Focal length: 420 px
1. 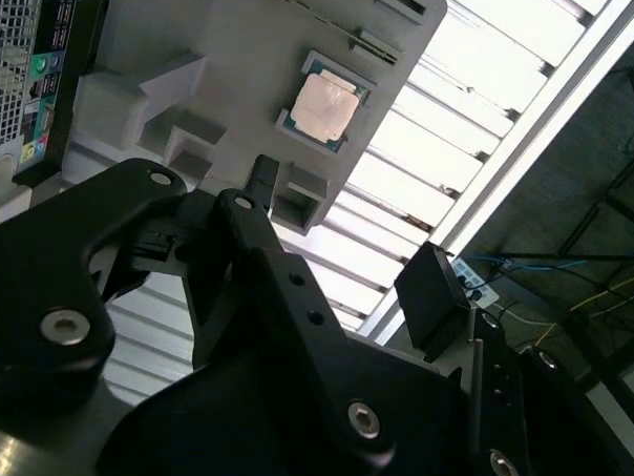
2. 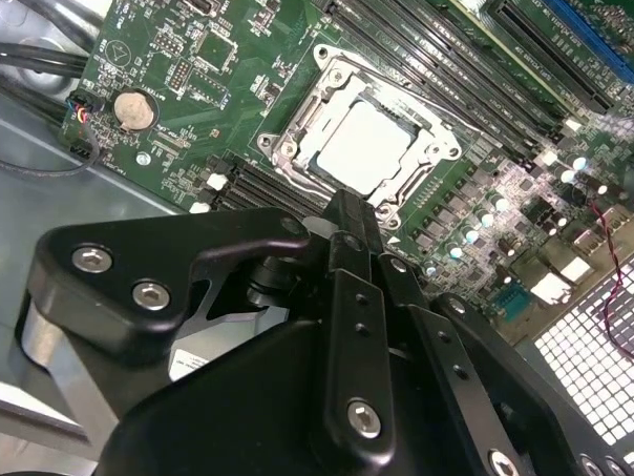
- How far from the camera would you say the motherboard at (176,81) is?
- Roughly 21.9 cm.
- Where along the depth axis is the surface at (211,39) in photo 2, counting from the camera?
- Estimated at 21.0 cm.
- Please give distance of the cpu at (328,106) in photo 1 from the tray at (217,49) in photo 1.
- 9.3 cm or so.
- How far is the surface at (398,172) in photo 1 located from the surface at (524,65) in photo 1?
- Just about 12.6 cm.
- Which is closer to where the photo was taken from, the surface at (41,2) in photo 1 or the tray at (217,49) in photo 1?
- The surface at (41,2) in photo 1 is in front.
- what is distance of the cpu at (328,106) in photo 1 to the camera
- I'd estimate 31.3 cm.
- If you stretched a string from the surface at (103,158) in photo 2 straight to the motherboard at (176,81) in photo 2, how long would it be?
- Close to 6.3 cm.
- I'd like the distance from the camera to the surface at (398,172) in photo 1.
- The camera is 36.0 cm from the surface at (398,172) in photo 1.
